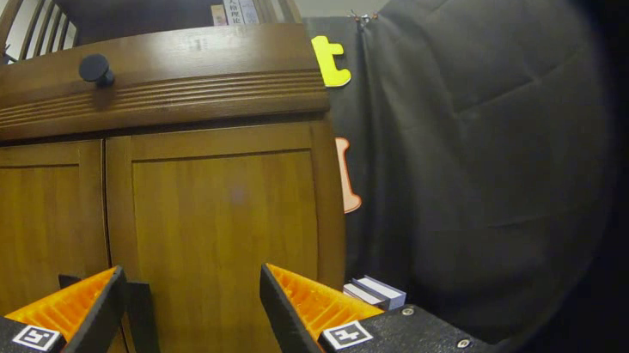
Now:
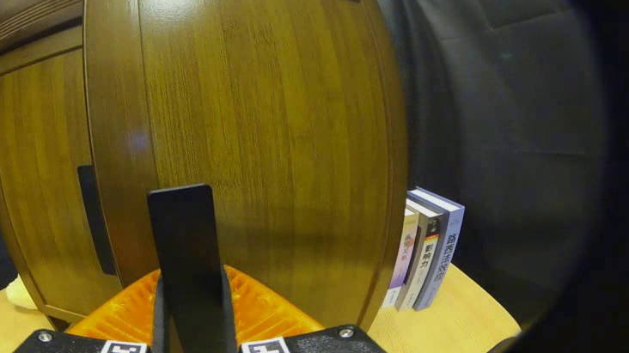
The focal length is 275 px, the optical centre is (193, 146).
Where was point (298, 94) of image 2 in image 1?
[180, 219]
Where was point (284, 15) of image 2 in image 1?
[178, 179]
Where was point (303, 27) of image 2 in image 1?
[188, 185]
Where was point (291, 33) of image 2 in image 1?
[180, 188]
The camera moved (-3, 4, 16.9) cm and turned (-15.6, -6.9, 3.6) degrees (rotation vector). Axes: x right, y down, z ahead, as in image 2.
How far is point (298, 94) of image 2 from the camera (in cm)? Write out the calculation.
In image 1: (180, 219)
Lens distortion: too large to triangulate
Depth ≈ 13.4 cm
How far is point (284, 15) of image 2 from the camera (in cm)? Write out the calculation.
In image 1: (178, 179)
Lens distortion: too large to triangulate
Depth ≈ 12.9 cm
